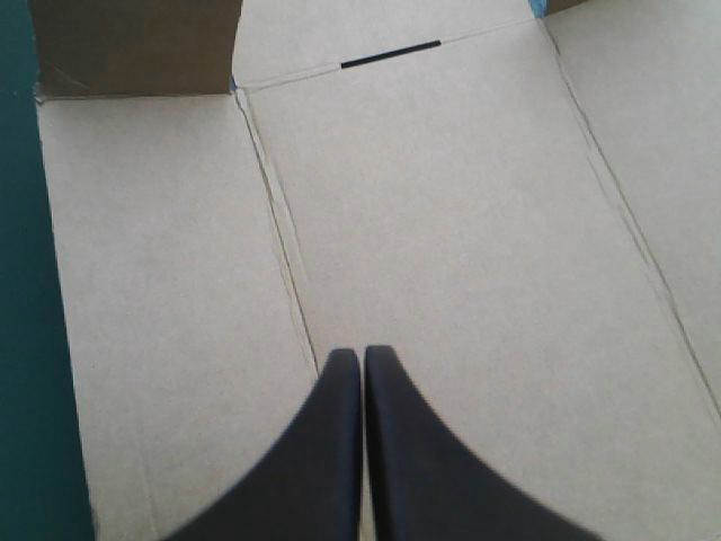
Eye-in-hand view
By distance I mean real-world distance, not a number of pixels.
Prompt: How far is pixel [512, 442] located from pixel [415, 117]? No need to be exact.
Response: 17cm

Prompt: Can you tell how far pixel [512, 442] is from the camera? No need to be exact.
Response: 26cm

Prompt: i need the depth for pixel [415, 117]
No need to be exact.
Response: 30cm

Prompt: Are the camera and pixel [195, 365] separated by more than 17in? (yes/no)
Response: no

